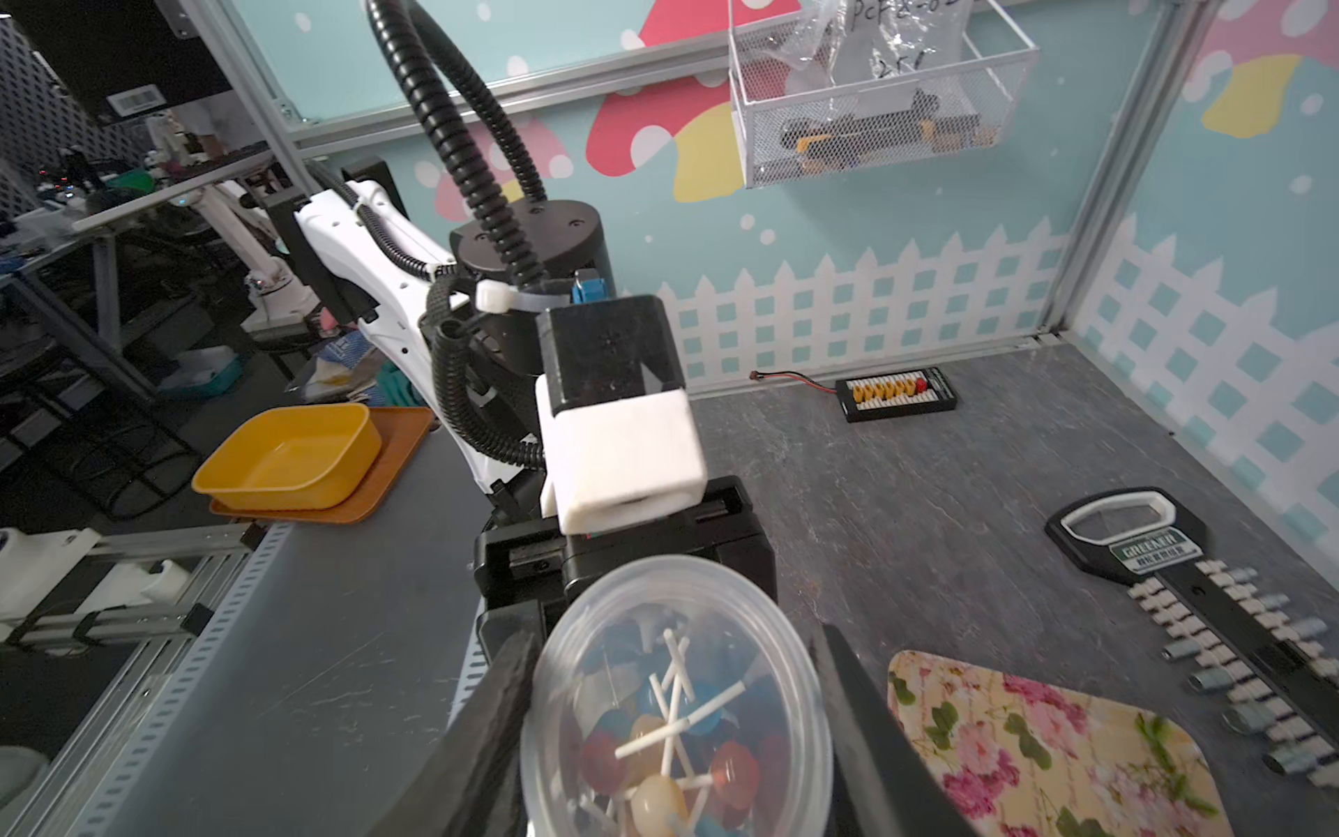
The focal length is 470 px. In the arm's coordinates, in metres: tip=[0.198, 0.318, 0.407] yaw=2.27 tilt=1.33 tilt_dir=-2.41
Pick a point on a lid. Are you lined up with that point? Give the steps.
Lid: at (675, 653)
Going straight down, the gripper lands at: (661, 673)
Error right in the picture ≈ 0.003 m
Error up in the picture ≈ 0.001 m
Picture right, in the arm's axes = (cos(yaw), sin(yaw)) = (cos(2.27), sin(2.27)) = (-0.644, 0.765)
Picture up, in the arm's axes = (-sin(yaw), cos(yaw)) = (-0.765, -0.644)
Move = error right · picture right + error up · picture up = 0.003 · (-0.644, 0.765) + 0.001 · (-0.765, -0.644) = (-0.003, 0.002) m
Target = tip + move = (0.198, 0.318) + (-0.003, 0.002) = (0.195, 0.320) m
Distance to move = √((-0.003)² + 0.002²) = 0.004 m
Lined up (within 0.02 m)? 0.004 < 0.02, so yes
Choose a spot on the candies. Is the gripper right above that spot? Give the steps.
Candies: at (731, 773)
Going straight down, the gripper lands at: (661, 673)
Error right in the picture ≈ 0.012 m
Error up in the picture ≈ -0.015 m
Picture right, in the arm's axes = (cos(yaw), sin(yaw)) = (cos(2.27), sin(2.27)) = (-0.644, 0.765)
Picture up, in the arm's axes = (-sin(yaw), cos(yaw)) = (-0.765, -0.644)
Move = error right · picture right + error up · picture up = 0.012 · (-0.644, 0.765) + (-0.015) · (-0.765, -0.644) = (0.004, 0.019) m
Target = tip + move = (0.198, 0.318) + (0.004, 0.019) = (0.202, 0.337) m
Distance to move = √(0.004² + 0.019²) = 0.019 m
Lined up (within 0.02 m)? 0.019 < 0.02, so yes
